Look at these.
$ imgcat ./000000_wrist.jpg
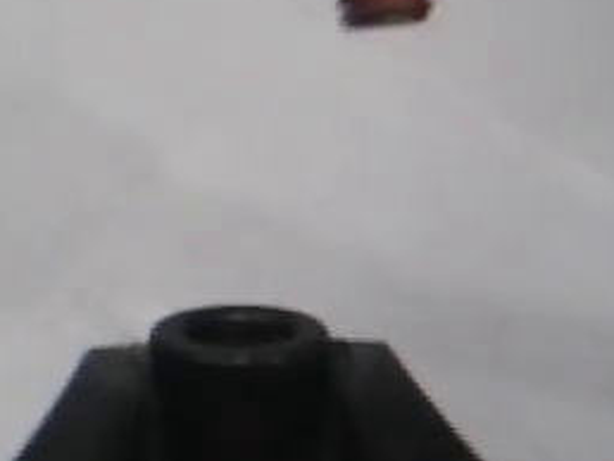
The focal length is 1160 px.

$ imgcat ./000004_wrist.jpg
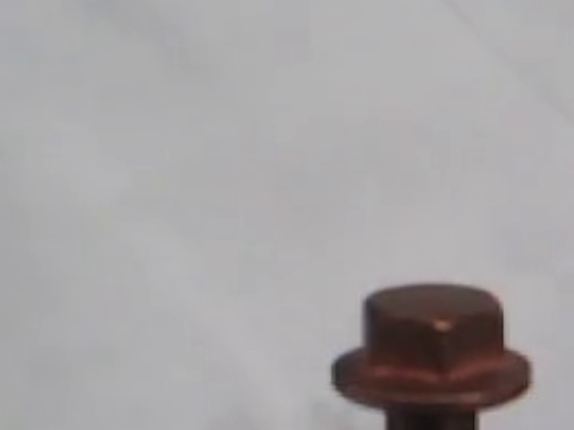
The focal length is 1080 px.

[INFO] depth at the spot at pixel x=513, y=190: 54.8 cm
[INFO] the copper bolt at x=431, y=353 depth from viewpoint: 10.7 cm
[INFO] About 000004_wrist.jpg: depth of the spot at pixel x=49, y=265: 41.4 cm
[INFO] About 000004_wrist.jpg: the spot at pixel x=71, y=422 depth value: 37.6 cm
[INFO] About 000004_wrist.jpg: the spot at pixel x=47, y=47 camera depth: 48.6 cm
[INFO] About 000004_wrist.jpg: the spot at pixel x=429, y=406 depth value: 10.5 cm
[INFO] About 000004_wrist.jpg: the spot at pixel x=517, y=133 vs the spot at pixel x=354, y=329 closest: The spot at pixel x=354, y=329
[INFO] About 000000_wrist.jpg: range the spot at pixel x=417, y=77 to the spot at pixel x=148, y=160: 23.0 cm
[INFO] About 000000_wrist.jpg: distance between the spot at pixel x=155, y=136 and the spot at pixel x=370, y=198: 12.0 cm
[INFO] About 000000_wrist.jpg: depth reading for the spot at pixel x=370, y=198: 61.9 cm
